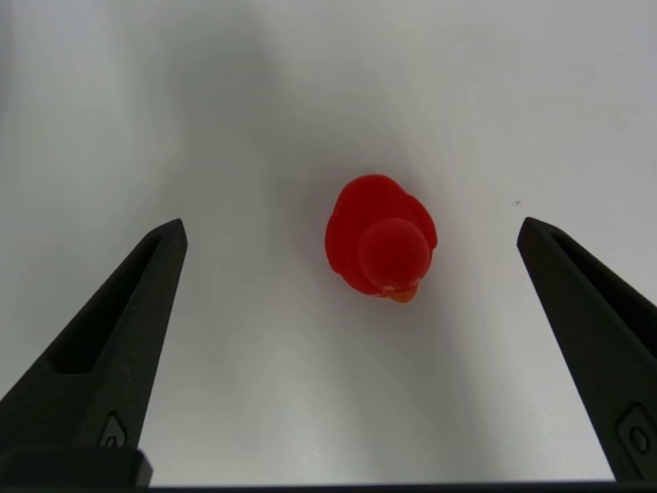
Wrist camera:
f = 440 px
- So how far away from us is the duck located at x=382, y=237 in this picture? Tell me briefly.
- About 16.9 cm.
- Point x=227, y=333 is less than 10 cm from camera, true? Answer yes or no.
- No.
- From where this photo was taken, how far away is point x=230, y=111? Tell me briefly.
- 21.2 cm.
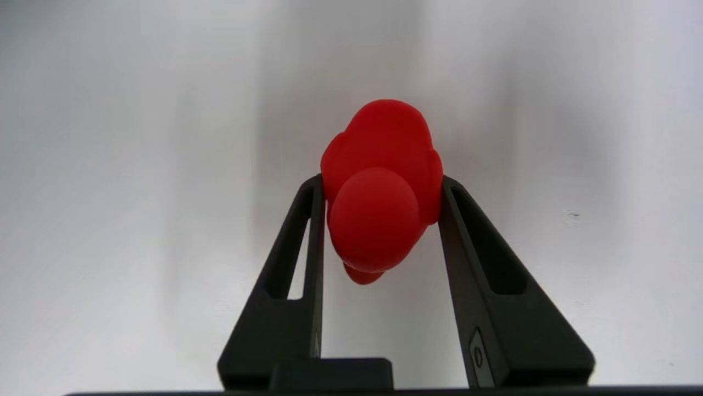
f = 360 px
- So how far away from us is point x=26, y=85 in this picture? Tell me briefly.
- About 16.0 cm.
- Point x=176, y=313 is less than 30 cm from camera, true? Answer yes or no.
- Yes.
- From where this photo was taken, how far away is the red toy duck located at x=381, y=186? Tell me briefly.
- 9.8 cm.
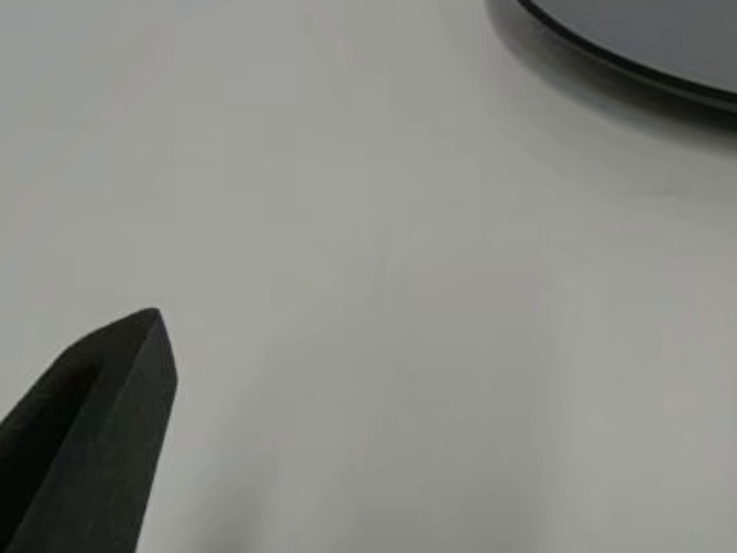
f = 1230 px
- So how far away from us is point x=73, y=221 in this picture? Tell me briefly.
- About 33.5 cm.
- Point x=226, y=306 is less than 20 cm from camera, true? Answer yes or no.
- No.
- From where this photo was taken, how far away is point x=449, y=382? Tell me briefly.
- 27.1 cm.
